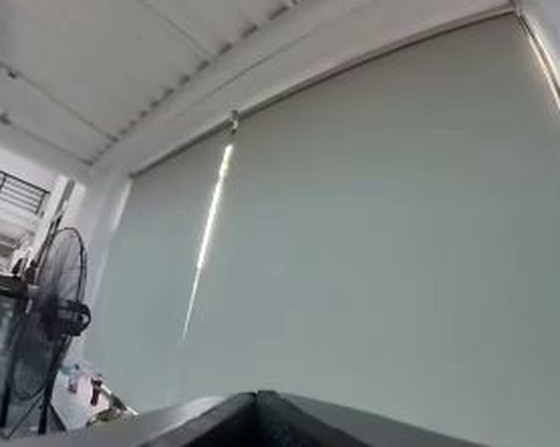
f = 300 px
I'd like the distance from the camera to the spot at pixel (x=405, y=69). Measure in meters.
1.332 m

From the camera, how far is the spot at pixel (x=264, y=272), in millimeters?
1404 mm

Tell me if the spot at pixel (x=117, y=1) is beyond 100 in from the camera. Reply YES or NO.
NO

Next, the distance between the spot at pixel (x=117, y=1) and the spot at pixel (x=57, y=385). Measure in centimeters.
312.1 cm

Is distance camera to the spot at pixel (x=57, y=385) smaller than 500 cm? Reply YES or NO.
YES

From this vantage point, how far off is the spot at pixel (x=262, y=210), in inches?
62.1 in

